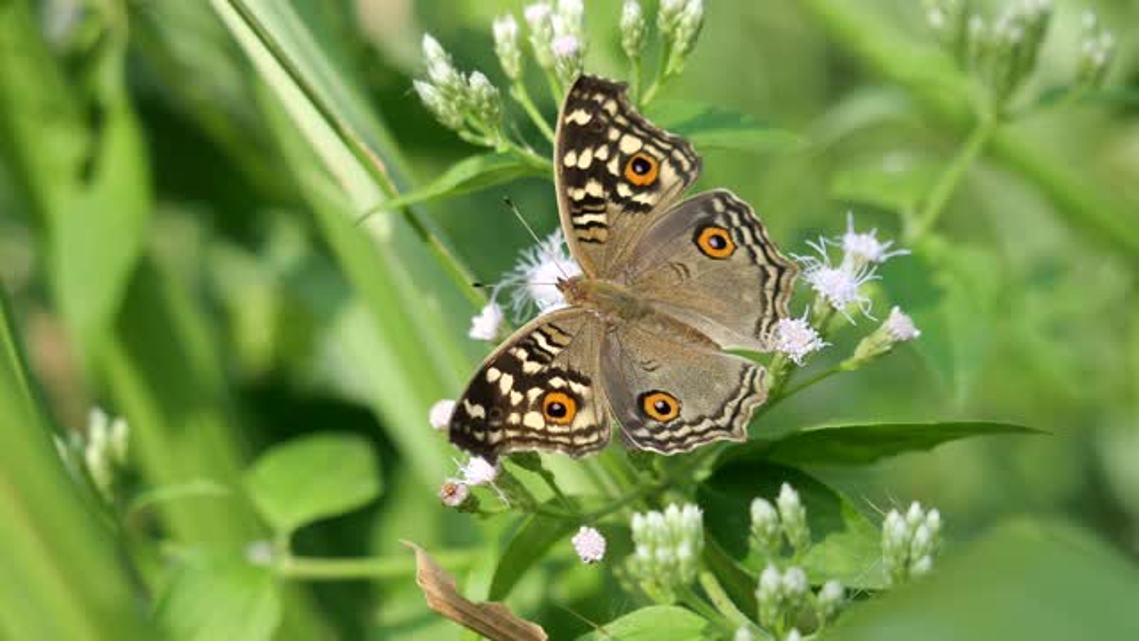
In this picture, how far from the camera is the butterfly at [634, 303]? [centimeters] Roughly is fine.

30 centimeters from the camera.

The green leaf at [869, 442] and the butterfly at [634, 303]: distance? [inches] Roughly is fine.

The distance is about 2 inches.

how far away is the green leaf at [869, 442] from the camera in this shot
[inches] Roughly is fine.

Maybe 10 inches.

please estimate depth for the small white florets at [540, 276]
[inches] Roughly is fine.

Close to 12 inches.

